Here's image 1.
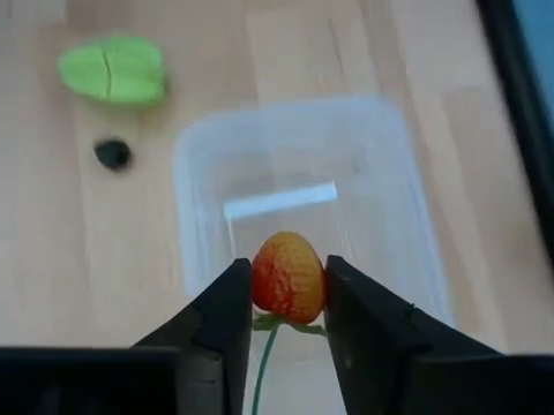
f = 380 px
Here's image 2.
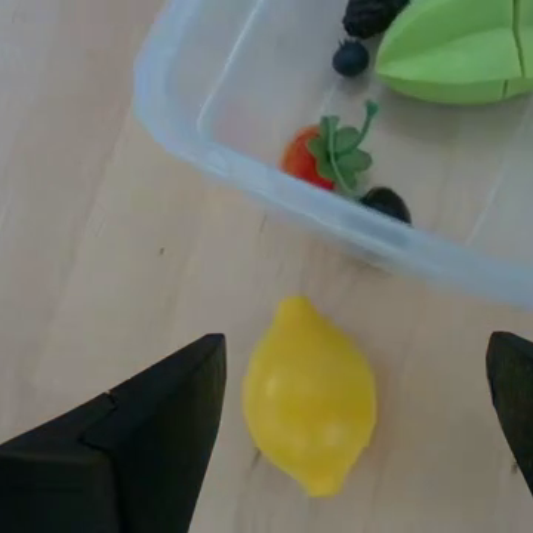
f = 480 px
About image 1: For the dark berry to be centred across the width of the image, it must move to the right.
